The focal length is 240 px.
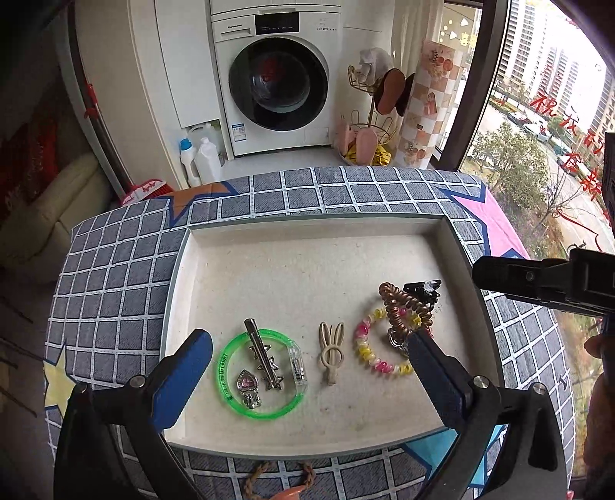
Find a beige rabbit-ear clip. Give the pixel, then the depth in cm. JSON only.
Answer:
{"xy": [331, 354], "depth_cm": 18.7}

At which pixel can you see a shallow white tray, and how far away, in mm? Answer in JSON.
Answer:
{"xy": [308, 227], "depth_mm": 243}

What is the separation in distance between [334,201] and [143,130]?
37.20 inches

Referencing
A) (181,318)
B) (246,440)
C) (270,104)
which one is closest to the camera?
(246,440)

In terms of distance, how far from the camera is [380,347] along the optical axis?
190 mm

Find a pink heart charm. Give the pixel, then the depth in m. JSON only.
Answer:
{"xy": [248, 387], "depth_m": 0.169}

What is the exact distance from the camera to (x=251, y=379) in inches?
6.80

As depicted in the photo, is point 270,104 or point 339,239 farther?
point 270,104

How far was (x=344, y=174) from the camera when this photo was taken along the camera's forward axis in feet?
1.031

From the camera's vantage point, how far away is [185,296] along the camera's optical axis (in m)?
0.207

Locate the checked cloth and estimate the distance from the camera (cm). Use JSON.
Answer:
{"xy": [115, 269], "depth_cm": 23.5}

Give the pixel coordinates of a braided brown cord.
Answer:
[277,477]

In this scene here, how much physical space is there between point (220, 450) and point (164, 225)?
0.271 metres

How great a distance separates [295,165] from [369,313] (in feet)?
3.885

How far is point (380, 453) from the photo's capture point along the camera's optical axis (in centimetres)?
14.4

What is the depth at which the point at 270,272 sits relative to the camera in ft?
0.766

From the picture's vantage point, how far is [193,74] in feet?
2.518

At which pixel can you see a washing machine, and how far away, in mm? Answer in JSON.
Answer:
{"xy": [277, 73], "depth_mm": 797}

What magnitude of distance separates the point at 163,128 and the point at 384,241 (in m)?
1.065

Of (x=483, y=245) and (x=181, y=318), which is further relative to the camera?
(x=483, y=245)

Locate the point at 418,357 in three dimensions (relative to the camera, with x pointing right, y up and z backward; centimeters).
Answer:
(4.8, -4.2, -9.2)

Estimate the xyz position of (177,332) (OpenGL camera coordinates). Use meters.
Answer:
(-0.119, -0.062, -0.183)

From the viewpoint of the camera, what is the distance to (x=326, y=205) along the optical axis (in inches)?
11.31
